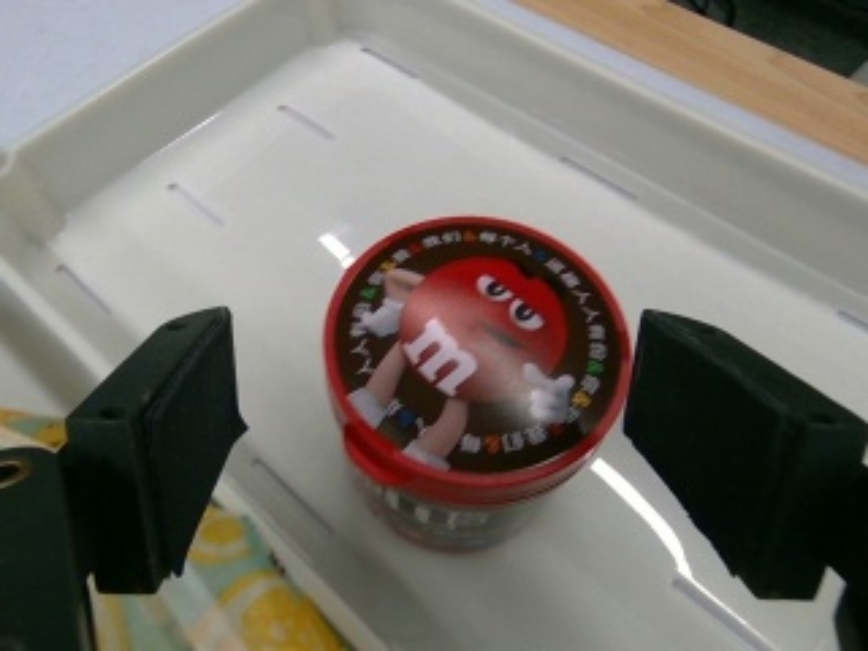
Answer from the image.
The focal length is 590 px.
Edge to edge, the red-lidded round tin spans 63 millimetres.
